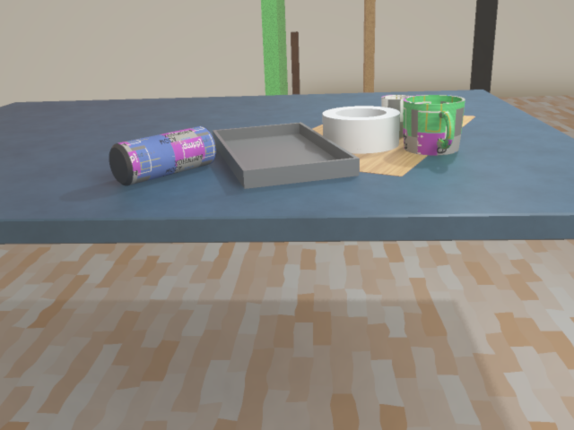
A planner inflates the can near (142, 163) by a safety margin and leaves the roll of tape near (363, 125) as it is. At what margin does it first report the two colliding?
Approximately 6.7 in.
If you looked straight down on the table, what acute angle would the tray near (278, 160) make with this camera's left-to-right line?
Approximately 75°.
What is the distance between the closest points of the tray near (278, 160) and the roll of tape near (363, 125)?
Approximately 0.3 in.
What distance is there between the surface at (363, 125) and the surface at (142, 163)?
Approximately 12.2 in.
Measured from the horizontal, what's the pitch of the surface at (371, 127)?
Approximately 90°.
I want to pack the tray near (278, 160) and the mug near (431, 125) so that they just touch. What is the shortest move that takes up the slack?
Approximately 4.2 in.
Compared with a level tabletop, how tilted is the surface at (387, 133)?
Approximately 90°.
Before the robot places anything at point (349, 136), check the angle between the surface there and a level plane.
Approximately 90°.
